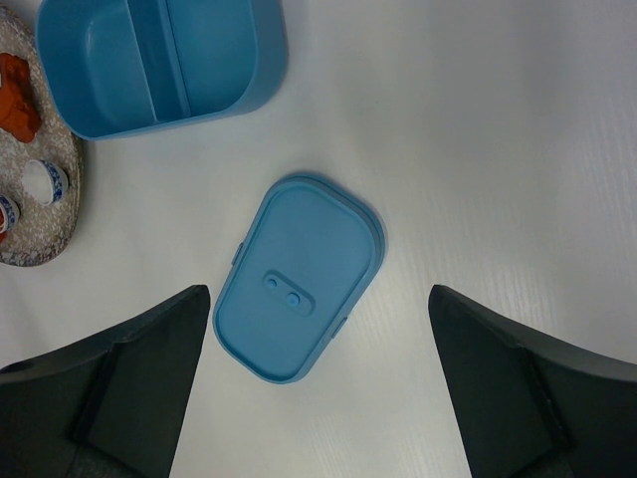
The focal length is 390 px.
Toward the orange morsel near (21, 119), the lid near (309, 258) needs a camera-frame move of 10.0 inches to the left, 4.7 inches up and 1.7 inches forward.
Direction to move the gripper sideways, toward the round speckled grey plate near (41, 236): left.
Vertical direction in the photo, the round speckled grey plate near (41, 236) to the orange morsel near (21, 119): up.
